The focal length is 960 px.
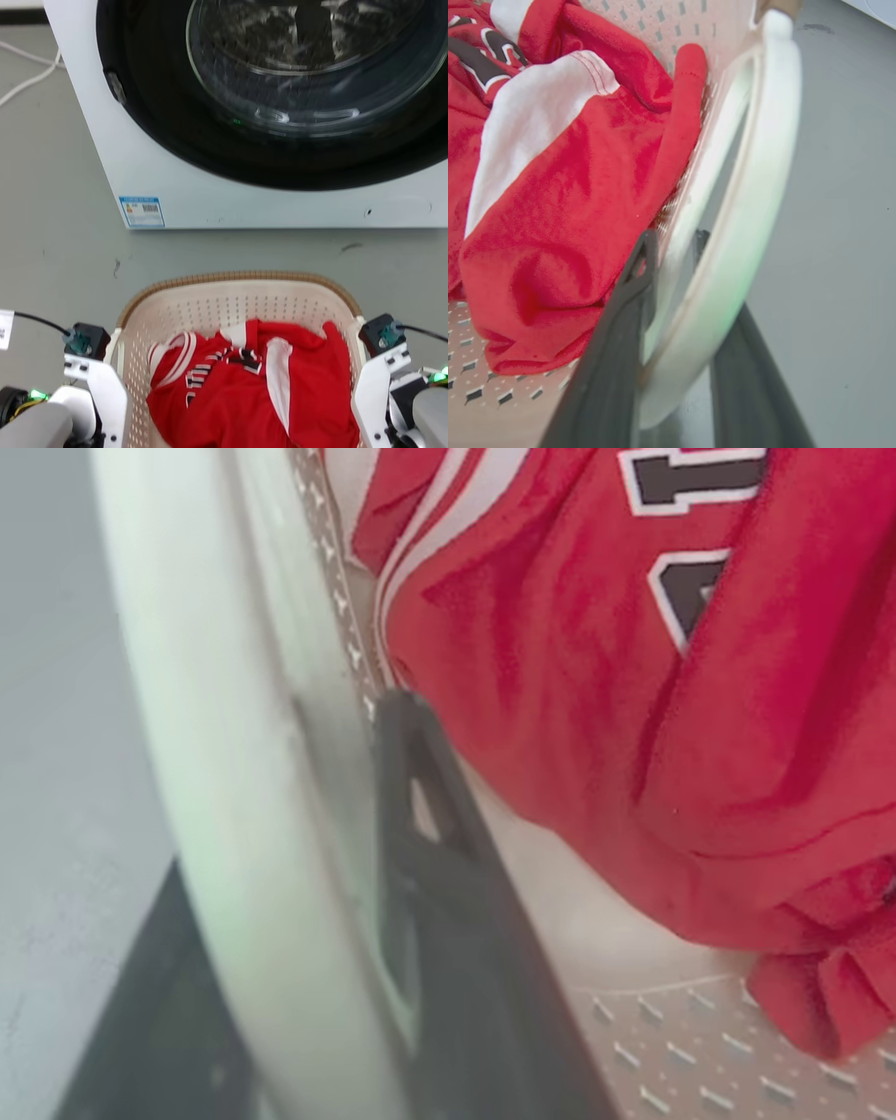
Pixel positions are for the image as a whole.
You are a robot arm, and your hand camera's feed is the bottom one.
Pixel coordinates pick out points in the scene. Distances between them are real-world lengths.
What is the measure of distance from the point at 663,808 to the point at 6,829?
0.822 ft

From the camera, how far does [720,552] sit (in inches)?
8.29

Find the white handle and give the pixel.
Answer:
(191, 575)

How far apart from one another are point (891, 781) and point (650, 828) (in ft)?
0.17

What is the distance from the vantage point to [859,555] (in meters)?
0.20

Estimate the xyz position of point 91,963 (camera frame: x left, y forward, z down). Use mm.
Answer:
(134, 360, 68)

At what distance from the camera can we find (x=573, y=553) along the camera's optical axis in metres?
0.22

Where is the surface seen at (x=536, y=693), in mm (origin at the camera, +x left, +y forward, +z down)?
(-21, 225, -22)

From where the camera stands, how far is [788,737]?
0.21 m

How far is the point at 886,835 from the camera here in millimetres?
208

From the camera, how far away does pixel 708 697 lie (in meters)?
0.21

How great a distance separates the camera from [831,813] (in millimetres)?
209

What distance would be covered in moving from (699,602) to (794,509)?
27mm

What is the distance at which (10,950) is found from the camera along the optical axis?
1.175 feet
